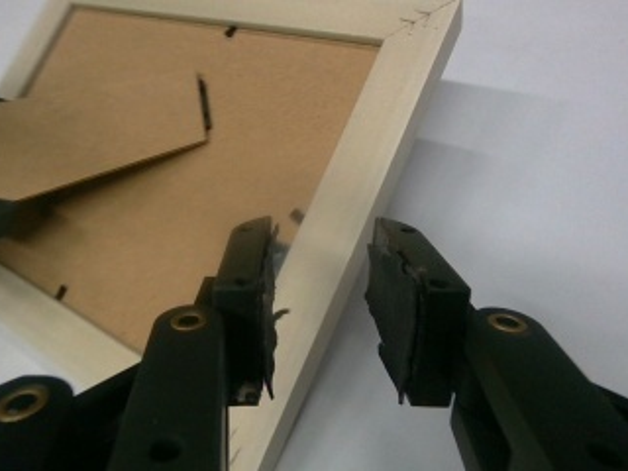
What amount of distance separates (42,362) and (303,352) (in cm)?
14.4

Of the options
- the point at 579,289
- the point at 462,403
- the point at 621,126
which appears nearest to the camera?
the point at 462,403

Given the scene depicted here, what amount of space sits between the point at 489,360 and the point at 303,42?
16.6cm

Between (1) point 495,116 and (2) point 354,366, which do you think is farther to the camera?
(1) point 495,116

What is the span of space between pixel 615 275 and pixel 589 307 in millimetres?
17

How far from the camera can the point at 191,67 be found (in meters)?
0.21

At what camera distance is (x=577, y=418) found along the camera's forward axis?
53mm

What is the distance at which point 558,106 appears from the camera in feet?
0.72

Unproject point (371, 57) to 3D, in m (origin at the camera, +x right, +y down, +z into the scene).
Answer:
(0.023, -0.072, 0.176)

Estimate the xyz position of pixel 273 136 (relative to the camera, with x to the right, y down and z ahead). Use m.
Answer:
(-0.017, -0.042, 0.180)

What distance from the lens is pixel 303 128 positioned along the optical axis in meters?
0.18

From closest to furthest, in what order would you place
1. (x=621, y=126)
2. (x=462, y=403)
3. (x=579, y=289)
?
(x=462, y=403) < (x=579, y=289) < (x=621, y=126)

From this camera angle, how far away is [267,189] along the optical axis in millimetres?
174

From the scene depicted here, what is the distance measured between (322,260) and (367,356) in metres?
0.05

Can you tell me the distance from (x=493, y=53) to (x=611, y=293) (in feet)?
0.48

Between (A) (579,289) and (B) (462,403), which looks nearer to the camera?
(B) (462,403)

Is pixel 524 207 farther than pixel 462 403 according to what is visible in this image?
Yes

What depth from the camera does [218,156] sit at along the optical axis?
18.6 centimetres

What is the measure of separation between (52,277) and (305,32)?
0.532 ft

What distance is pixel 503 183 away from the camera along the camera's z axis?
202mm

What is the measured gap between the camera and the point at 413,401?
0.08 m

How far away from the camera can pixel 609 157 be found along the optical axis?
199mm

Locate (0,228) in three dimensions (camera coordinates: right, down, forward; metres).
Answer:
(-0.134, -0.003, 0.172)
